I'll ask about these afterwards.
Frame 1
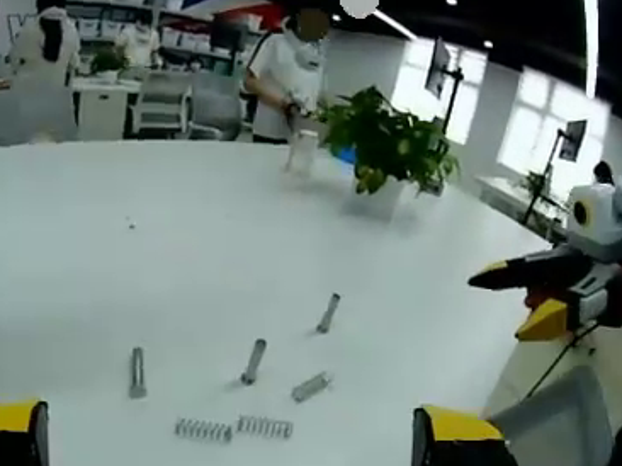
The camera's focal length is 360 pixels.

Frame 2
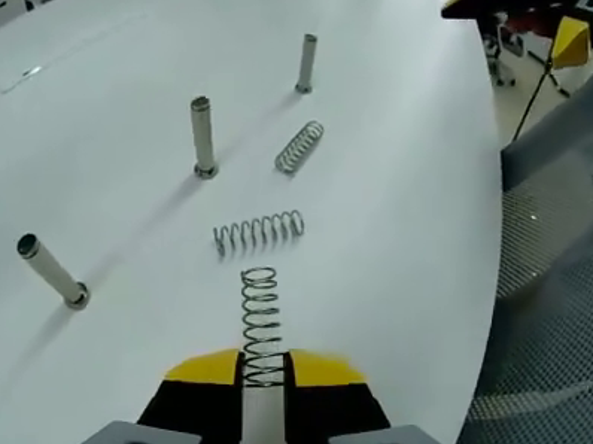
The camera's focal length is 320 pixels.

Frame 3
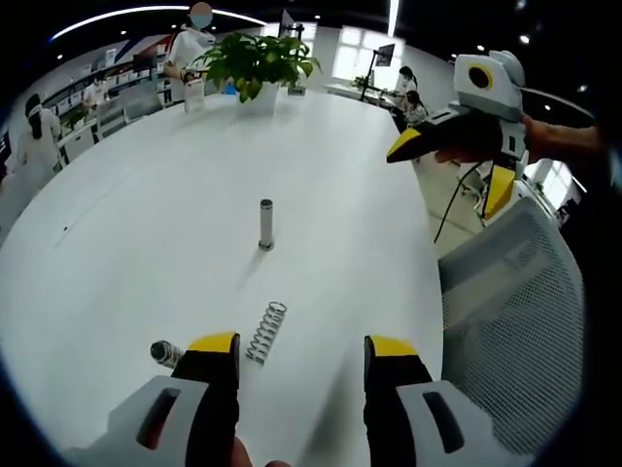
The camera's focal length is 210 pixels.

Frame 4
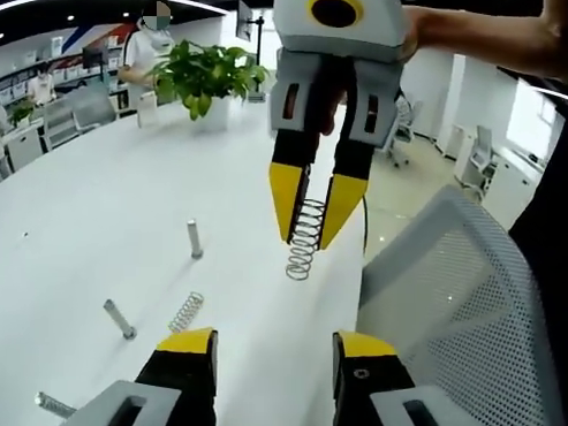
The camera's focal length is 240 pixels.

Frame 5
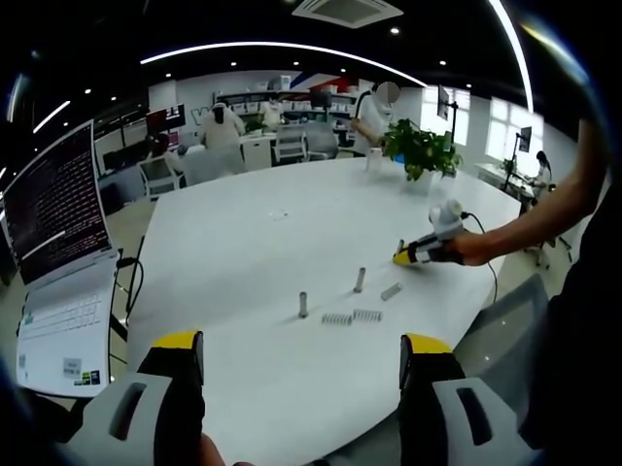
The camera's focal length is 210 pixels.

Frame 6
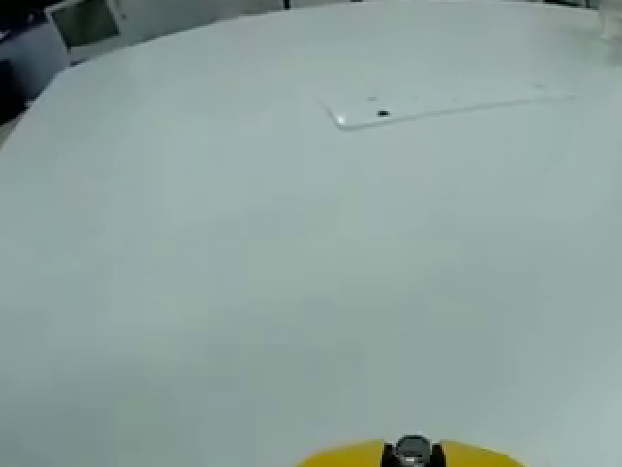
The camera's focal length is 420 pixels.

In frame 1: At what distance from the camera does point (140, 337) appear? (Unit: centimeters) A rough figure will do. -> 36
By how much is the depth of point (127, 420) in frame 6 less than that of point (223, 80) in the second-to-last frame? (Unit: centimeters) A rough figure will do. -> 369
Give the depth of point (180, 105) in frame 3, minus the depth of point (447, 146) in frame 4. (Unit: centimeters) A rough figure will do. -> -285
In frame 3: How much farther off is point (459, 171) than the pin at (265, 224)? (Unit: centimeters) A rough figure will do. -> 245
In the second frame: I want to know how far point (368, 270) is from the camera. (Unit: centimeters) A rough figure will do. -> 18
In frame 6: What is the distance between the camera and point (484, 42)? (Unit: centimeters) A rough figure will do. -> 57
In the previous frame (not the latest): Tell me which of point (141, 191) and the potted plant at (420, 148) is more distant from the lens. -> point (141, 191)
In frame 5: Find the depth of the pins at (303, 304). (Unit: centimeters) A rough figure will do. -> 32
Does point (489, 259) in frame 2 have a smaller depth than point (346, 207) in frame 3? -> yes
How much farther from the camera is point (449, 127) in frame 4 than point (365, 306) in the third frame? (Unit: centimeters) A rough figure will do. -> 336
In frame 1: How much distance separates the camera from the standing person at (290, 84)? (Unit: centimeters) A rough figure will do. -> 169
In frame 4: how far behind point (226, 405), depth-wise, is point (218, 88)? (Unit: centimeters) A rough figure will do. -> 51
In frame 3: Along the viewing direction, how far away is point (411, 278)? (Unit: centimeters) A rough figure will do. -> 21
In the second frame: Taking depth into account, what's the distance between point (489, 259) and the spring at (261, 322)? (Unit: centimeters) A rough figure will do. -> 17
